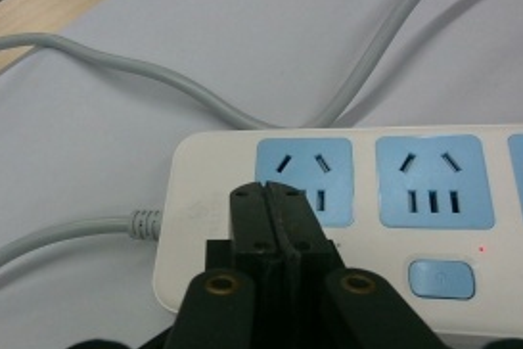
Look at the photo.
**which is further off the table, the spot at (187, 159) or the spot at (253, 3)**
the spot at (187, 159)

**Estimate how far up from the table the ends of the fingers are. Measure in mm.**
roughly 58 mm

